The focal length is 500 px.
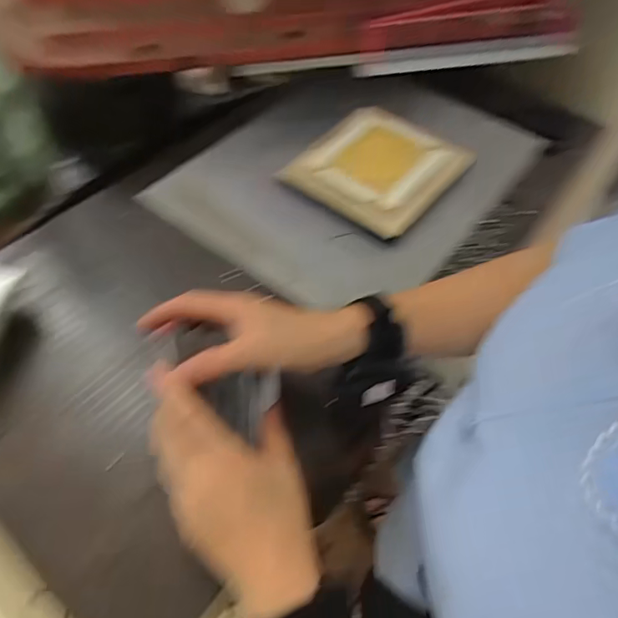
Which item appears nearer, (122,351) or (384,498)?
(122,351)

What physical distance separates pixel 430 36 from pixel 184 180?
40.3 centimetres

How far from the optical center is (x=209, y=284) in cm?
54.7

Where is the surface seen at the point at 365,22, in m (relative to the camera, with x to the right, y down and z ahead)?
(0.075, -0.378, 0.659)

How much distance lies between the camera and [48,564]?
1.522 feet

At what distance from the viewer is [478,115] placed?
716 millimetres

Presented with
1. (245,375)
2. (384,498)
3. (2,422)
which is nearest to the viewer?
(245,375)

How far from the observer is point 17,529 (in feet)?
1.492

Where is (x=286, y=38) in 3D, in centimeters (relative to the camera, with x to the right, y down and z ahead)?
(-3.0, -34.9, 64.5)

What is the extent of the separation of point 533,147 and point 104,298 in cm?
58.9

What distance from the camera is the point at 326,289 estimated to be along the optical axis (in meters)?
0.531

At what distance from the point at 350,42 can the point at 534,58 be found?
0.964ft

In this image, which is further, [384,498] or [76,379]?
[384,498]

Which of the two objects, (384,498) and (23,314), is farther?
(384,498)

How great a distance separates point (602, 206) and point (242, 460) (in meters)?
0.758

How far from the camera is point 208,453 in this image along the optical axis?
31.9 cm

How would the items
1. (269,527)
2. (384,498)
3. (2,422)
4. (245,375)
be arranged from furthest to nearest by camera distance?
(384,498), (2,422), (245,375), (269,527)

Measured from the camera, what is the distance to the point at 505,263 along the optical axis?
0.417 meters

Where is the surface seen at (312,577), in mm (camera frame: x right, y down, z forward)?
(2, 162, 300)

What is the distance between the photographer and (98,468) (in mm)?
494

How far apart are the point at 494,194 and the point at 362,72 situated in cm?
24.1

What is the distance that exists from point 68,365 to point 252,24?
1.525 feet

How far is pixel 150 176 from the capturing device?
26.98 inches
